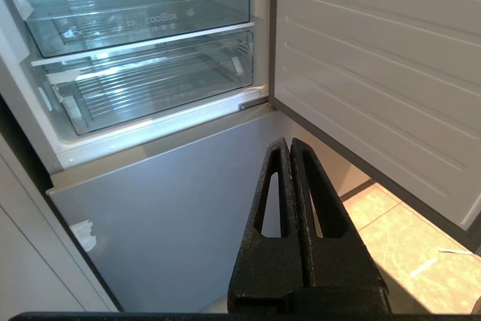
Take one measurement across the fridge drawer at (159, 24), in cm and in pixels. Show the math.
Physical span ≈ 39.0 cm
Edge pixels: (27, 24), (234, 24)
Span in pixels = 234 - 27 = 207 px
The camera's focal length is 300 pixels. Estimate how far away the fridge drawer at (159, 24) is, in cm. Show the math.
Depth = focal length × physical span / span in pixels = 300 × 39.0 / 207 = 56.5 cm
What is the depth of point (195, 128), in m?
0.745
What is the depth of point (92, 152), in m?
0.642
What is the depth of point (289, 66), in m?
0.672
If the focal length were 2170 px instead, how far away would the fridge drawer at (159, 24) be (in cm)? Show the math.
Depth = focal length × physical span / span in pixels = 2170 × 39.0 / 207 = 408.8 cm
